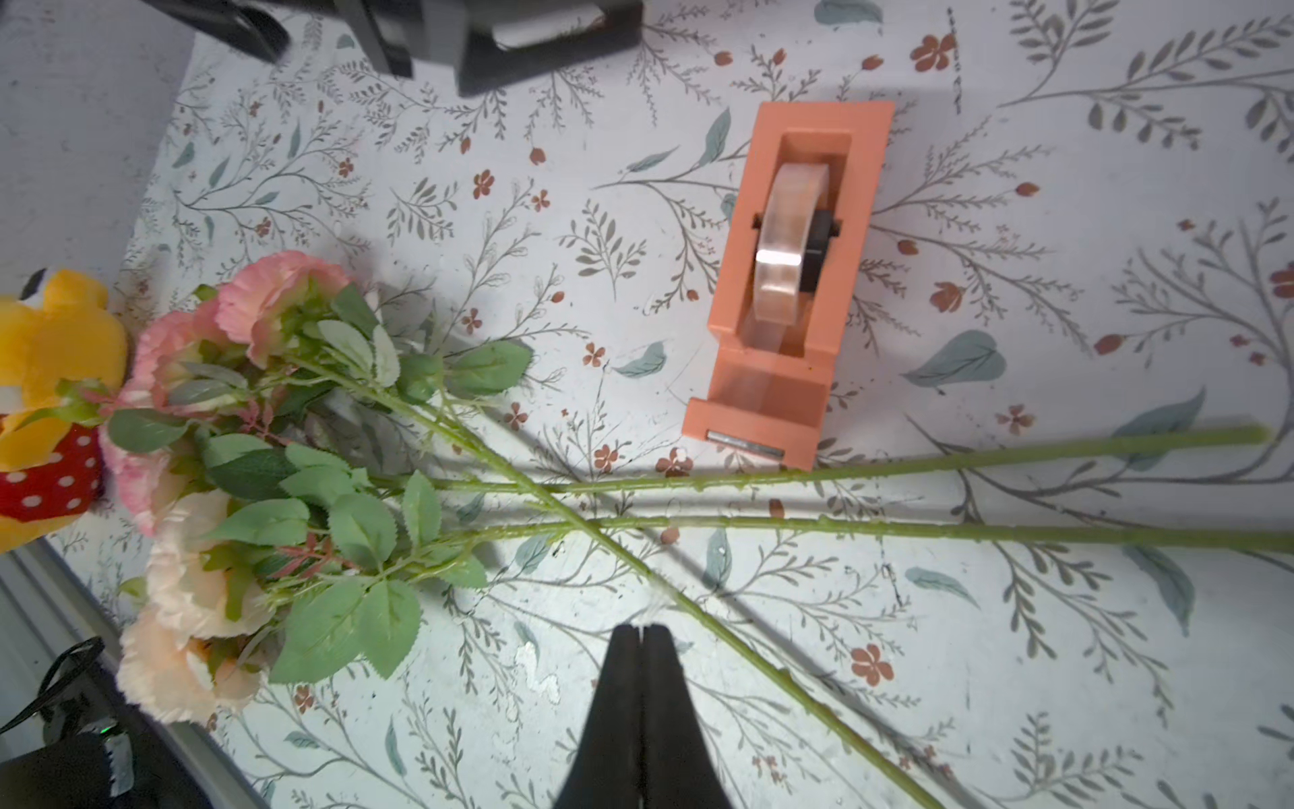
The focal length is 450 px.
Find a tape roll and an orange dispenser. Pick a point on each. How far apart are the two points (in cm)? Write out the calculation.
Tape roll: at (797, 192), depth ≈ 14.0 cm
Orange dispenser: at (788, 271), depth ≈ 14.1 cm
Offset across the image ≈ 2.3 cm
Depth offset = 14.1 - 14.0 = 0.1 cm
Total distance = √(offset across the image² + depth offset²) = √(2.3² + 0.1²) = 2.3 cm
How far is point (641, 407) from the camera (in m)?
0.223
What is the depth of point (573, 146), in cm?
25.6
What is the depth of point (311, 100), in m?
0.349
